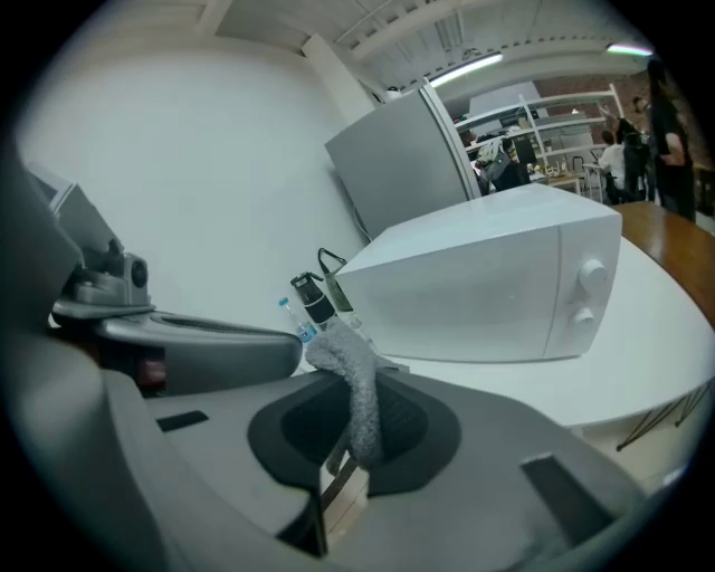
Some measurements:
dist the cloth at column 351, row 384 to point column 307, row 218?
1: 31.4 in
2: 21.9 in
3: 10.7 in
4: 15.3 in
1
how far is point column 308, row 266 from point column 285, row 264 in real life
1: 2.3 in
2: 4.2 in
2
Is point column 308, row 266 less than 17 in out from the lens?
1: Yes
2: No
2
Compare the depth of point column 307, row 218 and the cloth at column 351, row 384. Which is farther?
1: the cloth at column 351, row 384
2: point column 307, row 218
2
